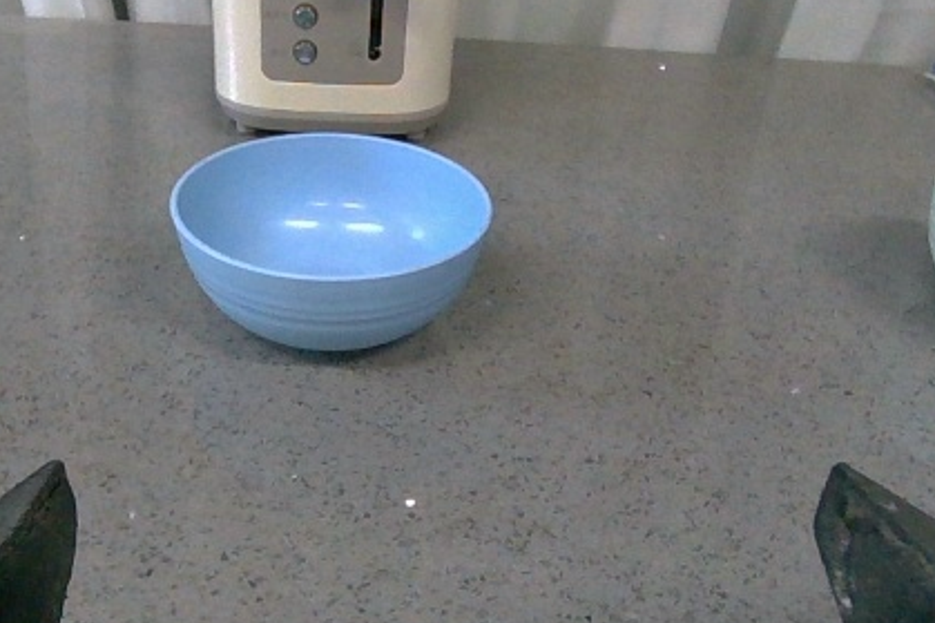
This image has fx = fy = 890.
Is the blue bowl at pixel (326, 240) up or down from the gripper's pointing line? down
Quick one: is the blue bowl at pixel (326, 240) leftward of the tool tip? Yes.
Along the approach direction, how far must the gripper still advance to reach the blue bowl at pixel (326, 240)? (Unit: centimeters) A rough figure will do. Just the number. 33
